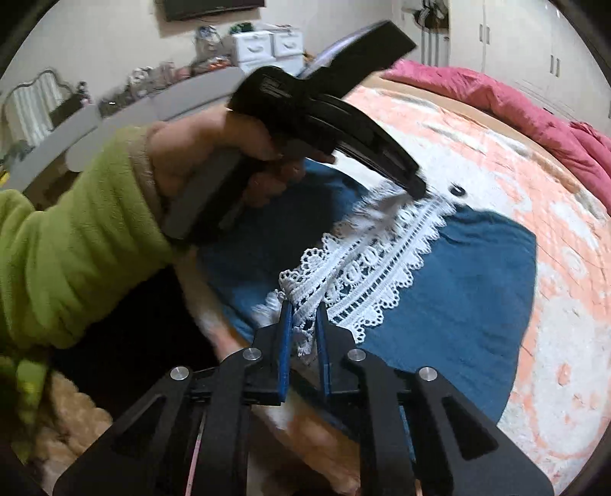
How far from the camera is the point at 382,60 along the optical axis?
100 millimetres

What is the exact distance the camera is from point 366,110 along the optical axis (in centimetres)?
46.9

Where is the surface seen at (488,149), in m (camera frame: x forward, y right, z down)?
(0.345, 0.391, -0.214)

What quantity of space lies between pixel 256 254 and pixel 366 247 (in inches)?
3.11

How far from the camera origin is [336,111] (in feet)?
0.34

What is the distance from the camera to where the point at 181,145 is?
0.12m

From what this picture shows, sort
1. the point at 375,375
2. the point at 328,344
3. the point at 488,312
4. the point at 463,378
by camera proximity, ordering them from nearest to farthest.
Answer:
the point at 375,375
the point at 328,344
the point at 463,378
the point at 488,312

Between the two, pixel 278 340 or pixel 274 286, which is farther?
pixel 274 286

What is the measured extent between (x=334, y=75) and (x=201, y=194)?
0.10m

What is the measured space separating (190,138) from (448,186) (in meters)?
0.31

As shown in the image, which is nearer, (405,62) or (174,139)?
(174,139)

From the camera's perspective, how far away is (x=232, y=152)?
0.408 feet

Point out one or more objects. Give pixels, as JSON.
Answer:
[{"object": "green sleeve", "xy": [76, 245]}, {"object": "white lace hem", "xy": [367, 259]}]

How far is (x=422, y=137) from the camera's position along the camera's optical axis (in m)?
0.37

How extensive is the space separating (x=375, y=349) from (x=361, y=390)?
0.234 ft

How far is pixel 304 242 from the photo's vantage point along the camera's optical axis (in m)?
0.17

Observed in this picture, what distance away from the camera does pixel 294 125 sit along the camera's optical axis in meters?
0.11

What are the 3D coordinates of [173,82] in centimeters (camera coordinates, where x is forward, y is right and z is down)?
(106.6, -85.1, -110.8)
